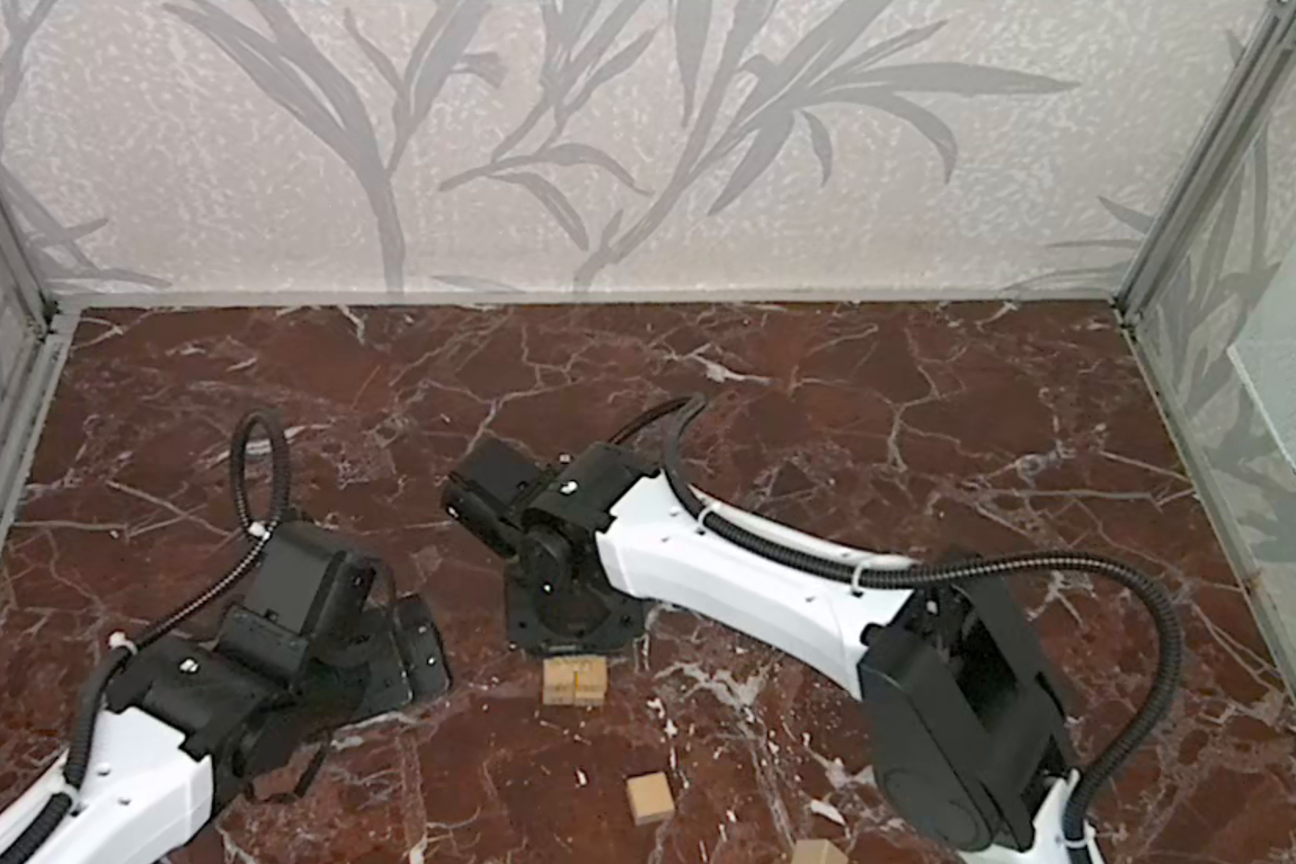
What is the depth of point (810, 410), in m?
1.152
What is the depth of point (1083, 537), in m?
1.057
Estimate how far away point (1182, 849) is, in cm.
87.5
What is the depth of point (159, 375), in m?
1.178
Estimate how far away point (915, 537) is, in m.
1.057
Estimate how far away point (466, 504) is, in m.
0.781
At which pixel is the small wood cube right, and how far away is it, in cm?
(819, 861), 85.0 cm
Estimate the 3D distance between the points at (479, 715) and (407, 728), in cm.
5.9
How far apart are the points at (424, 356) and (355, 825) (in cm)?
48.8
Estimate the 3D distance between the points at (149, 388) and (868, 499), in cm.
71.5
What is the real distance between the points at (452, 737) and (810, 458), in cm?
43.7
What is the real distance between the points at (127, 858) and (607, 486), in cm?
32.3
